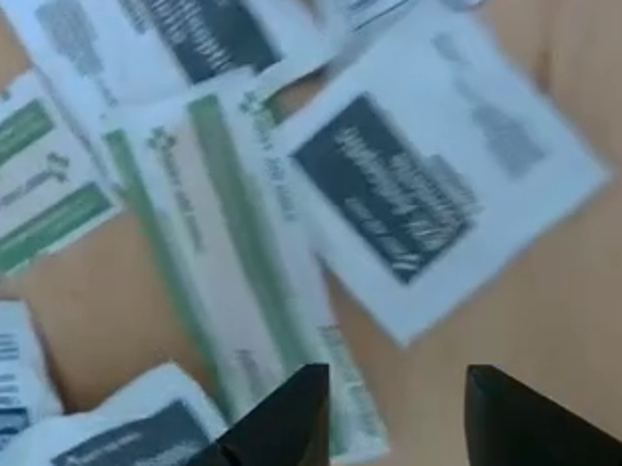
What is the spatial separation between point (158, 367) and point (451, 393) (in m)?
0.07

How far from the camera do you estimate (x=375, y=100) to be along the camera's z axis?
135 millimetres

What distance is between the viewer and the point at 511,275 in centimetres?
13.7

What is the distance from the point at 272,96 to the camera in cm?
13.6

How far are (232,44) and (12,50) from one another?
47mm

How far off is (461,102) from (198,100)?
54 millimetres

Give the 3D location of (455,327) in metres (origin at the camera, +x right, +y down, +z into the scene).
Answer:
(0.031, 0.021, 0.139)

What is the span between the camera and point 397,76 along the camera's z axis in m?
0.14

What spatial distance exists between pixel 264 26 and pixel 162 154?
33 millimetres

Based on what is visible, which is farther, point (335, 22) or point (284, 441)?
point (335, 22)

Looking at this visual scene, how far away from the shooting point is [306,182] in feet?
0.45

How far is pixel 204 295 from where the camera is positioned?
0.462ft

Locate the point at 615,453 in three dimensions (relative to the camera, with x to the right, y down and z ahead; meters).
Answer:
(0.034, 0.025, 0.070)

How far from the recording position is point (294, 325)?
14.0 cm

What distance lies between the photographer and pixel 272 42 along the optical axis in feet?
0.44

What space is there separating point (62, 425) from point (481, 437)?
0.313ft

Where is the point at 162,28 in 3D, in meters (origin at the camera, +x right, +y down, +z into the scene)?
(-0.030, -0.041, 0.135)

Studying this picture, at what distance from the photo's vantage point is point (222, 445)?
0.07 m

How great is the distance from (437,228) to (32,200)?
87mm

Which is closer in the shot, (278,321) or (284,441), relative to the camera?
(284,441)
